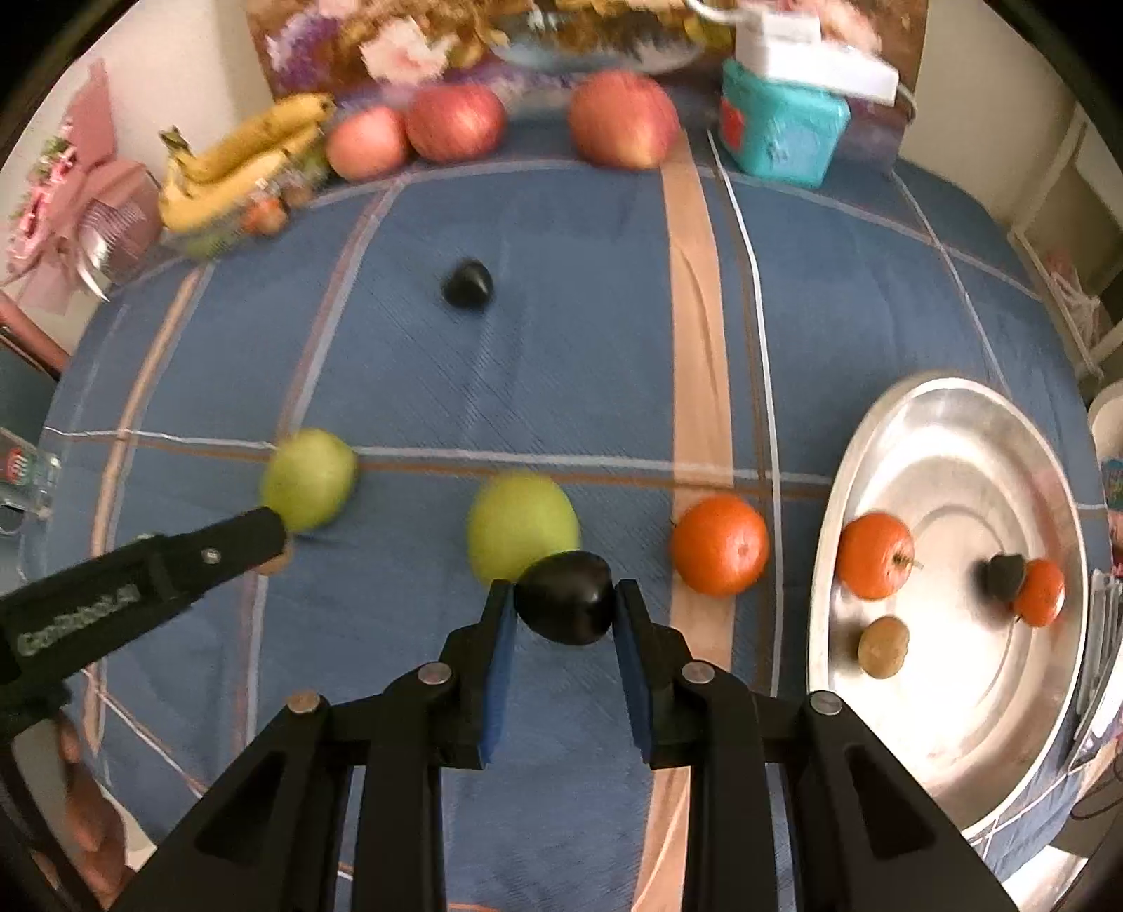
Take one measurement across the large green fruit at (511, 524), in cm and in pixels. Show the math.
Actual span ≈ 3.8 cm
Edges: (468, 546), (567, 497)
Apparent span = √((567 − 468)² + (546 − 497)²) = 110 px
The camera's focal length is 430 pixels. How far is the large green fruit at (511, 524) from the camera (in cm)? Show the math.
Distance = focal length × actual span / apparent span = 430 × 3.8 / 110 = 14.9 cm
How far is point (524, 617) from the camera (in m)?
0.115
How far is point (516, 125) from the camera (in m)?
0.277
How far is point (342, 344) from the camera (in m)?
0.211
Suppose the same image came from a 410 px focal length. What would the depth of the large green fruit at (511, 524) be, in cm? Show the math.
Distance = focal length × actual span / apparent span = 410 × 3.8 / 110 = 14.2 cm
